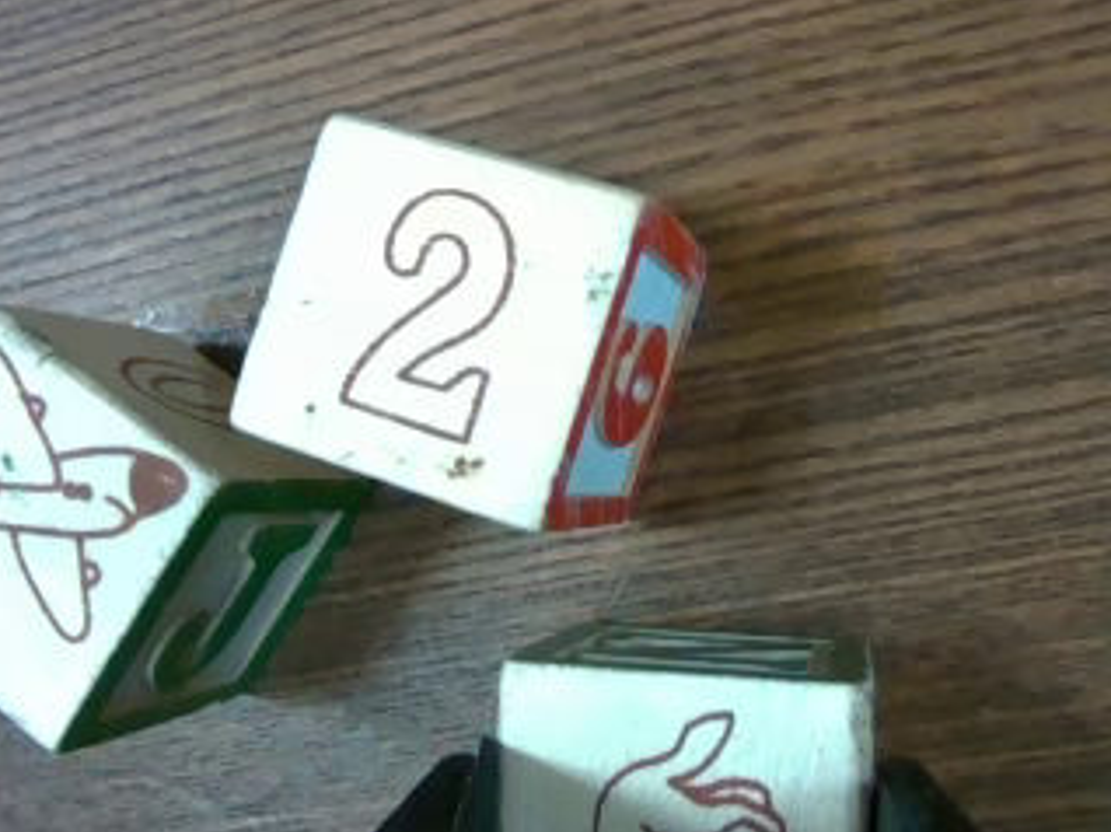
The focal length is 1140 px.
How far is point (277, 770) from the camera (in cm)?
12.5
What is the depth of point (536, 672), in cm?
8.8
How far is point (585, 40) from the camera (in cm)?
12.6
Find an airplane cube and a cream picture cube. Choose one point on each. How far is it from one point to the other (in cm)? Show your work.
Airplane cube: at (92, 540), depth ≈ 9.8 cm
Cream picture cube: at (683, 732), depth ≈ 8.6 cm
Gap across the image ≈ 5.3 cm
Depth gap = 9.8 - 8.6 = 1.2 cm
Distance = sqrt(gap across the image^2 + depth gap^2) = sqrt(5.3^2 + 1.2^2) = 5.4 cm
